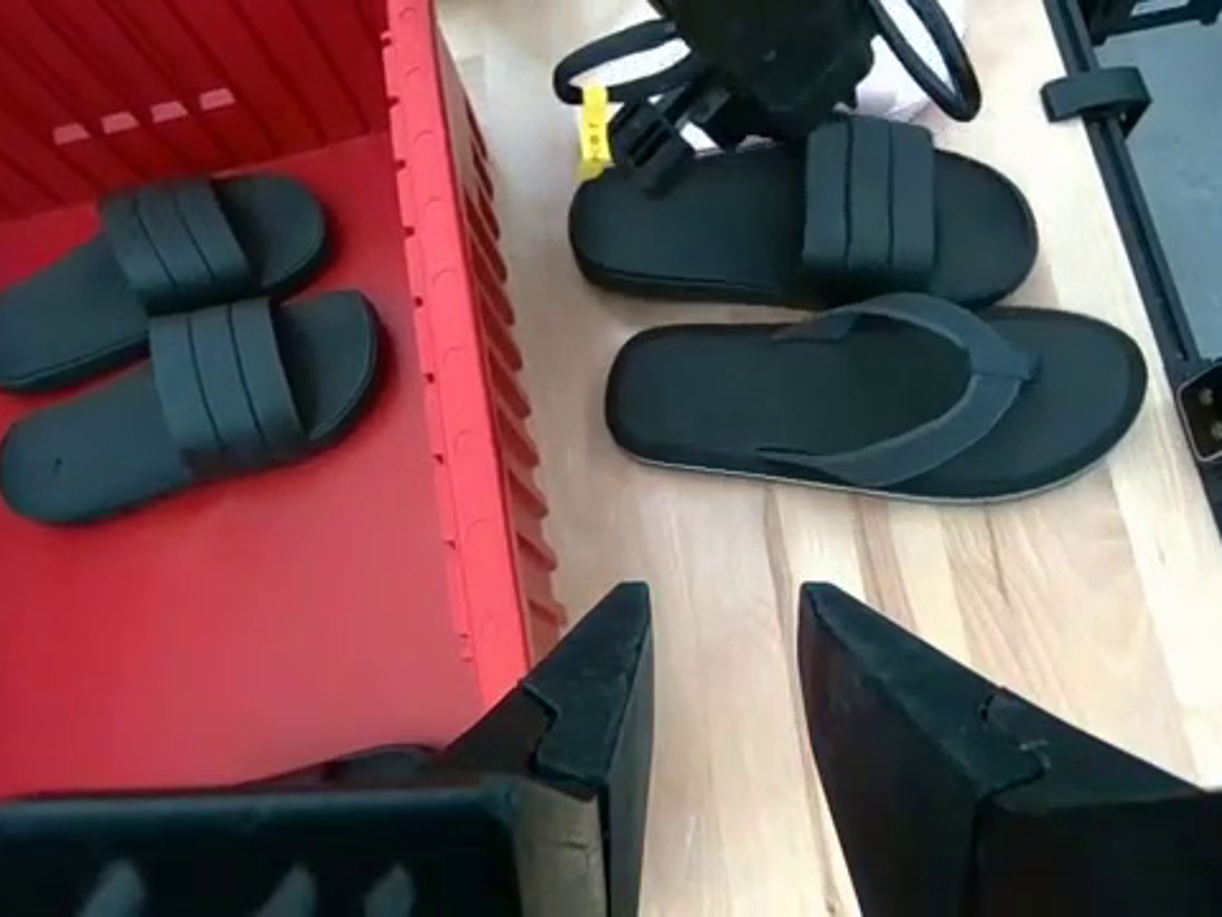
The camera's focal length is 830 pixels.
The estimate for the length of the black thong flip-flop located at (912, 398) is 277 mm.
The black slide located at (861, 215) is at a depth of 450 mm.
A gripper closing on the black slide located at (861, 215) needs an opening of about 87 mm.
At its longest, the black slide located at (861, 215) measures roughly 267 mm.
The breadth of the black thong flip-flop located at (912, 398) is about 106 mm.
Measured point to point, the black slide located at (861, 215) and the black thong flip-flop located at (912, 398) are 106 mm apart.
